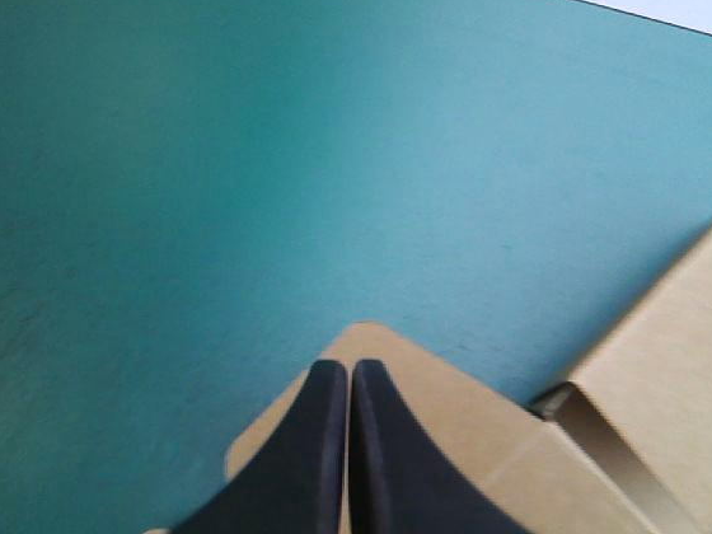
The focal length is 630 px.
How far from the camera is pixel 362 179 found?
450mm

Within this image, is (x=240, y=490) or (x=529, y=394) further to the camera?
(x=529, y=394)

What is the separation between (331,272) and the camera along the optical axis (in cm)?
42.9

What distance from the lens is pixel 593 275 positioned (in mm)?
426

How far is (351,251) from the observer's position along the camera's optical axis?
434 millimetres

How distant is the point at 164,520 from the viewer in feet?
1.261

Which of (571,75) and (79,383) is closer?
(79,383)

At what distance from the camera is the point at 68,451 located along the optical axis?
397mm

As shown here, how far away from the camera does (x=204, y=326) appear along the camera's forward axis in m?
0.420

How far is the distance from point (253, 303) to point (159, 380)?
0.078 metres

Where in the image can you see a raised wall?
(671, 371)

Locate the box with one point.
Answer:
(506, 460)

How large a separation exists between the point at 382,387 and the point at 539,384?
0.323 metres

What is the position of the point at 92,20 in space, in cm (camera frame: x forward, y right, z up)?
(49.8, -21.3, 19.9)

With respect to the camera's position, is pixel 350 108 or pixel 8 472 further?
pixel 350 108

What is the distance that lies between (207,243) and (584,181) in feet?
0.880

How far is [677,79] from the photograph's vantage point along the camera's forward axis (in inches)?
18.48

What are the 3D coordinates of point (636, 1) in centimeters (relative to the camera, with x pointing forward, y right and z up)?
(49.1, 21.8, 20.7)

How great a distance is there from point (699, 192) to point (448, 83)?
0.628 ft
